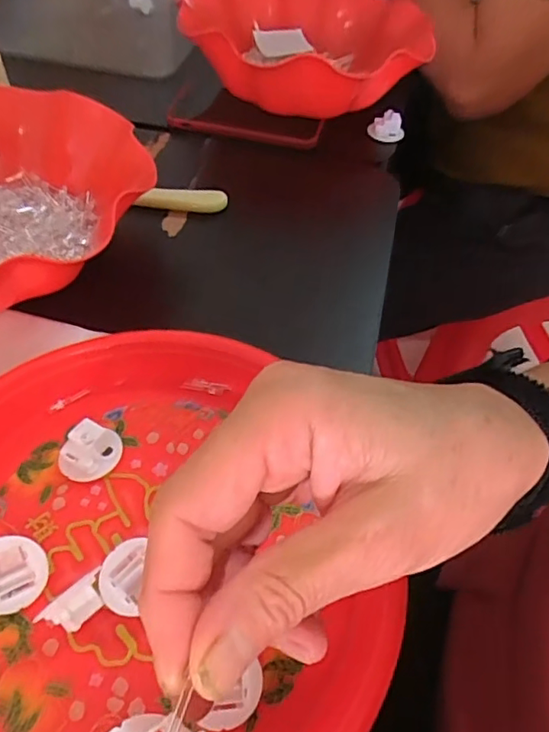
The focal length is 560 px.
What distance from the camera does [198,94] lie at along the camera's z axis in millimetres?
542

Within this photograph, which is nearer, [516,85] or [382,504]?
[382,504]

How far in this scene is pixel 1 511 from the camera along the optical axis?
290mm

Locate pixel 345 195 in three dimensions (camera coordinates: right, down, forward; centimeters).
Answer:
(6.2, -14.9, 48.7)

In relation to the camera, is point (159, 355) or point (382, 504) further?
point (159, 355)

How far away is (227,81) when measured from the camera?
48.7 centimetres

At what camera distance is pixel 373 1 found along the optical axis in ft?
1.837

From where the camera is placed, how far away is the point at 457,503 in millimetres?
152

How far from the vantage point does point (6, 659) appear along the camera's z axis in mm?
251

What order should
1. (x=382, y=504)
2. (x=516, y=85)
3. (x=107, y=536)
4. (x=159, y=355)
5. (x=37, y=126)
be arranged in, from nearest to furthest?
1. (x=382, y=504)
2. (x=107, y=536)
3. (x=159, y=355)
4. (x=37, y=126)
5. (x=516, y=85)

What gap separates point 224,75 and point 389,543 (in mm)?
452

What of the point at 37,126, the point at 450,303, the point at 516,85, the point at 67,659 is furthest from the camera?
the point at 450,303

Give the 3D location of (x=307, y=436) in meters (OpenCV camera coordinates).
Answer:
(0.009, 0.019, 0.149)

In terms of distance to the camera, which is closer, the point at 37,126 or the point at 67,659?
the point at 67,659

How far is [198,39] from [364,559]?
1.483 feet

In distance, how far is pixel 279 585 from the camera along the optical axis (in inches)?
5.68

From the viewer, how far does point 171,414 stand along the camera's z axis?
1.066 ft

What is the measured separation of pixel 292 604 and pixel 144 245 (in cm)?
34.7

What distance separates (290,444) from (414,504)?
36 mm

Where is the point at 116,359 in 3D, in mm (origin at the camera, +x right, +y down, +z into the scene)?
(-92, -3, 328)

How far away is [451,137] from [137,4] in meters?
0.412

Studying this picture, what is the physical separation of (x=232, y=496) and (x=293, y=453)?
0.020 meters

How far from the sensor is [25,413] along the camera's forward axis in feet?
1.039
